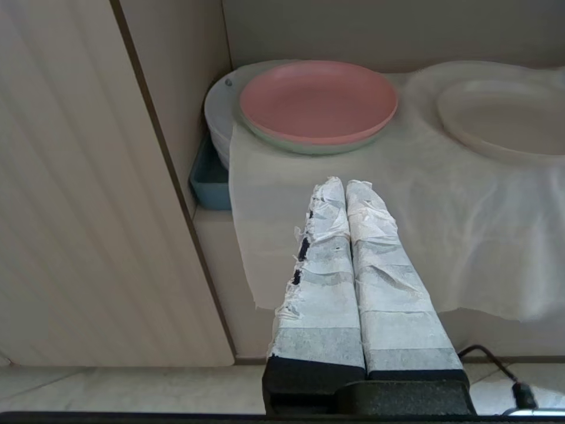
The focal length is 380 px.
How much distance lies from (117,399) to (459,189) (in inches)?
27.92

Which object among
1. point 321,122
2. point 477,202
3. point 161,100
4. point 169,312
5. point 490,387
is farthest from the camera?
point 490,387

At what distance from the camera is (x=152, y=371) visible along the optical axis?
77.4 cm

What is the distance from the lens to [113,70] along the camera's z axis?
1.041 ft

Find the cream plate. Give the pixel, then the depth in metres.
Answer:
(524, 121), 0.461 metres

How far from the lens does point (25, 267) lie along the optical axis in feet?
1.72

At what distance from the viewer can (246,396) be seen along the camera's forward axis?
70.6cm

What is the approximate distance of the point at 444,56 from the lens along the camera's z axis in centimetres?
62.8

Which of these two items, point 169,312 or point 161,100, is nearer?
point 161,100

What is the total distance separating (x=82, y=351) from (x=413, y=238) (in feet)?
1.98

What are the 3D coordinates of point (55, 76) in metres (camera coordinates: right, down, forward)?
(-0.182, -0.109, 0.325)

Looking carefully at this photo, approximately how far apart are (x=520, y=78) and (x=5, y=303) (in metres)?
0.82

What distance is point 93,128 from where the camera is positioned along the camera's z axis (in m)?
0.36

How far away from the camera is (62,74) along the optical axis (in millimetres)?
323

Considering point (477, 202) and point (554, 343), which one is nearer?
point (477, 202)

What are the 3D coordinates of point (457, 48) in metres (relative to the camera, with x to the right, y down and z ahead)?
(0.291, -0.271, 0.616)

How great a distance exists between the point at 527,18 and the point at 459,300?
1.503 ft

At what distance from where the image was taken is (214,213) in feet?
1.54
